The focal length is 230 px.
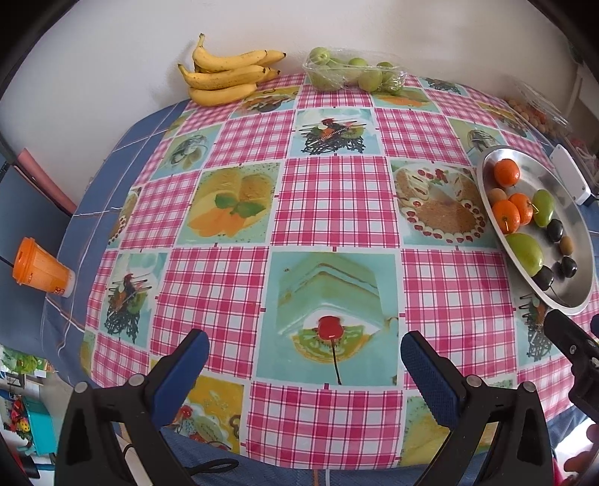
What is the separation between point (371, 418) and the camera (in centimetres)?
13.2

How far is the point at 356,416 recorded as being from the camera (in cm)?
13.5

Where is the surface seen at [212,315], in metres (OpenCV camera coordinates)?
(-0.082, 0.067, 0.197)

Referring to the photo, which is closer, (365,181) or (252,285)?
(252,285)

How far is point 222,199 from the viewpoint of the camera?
10.48 inches

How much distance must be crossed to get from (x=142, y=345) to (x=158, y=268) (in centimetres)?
9.4

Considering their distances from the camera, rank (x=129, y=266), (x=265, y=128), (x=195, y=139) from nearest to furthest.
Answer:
(x=129, y=266) < (x=265, y=128) < (x=195, y=139)

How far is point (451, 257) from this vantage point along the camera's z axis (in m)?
0.186

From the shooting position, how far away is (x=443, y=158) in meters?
0.244

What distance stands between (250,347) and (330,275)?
93 mm

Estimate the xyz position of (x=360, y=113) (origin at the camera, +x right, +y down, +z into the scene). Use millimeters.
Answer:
(92, -201, 306)

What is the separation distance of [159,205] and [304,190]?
0.707ft

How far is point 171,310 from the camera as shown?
206 millimetres

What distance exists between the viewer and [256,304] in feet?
0.643

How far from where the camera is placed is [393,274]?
0.620 ft

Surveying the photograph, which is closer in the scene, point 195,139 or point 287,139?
point 287,139

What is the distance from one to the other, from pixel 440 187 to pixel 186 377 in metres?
0.282

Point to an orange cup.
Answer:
(38, 267)
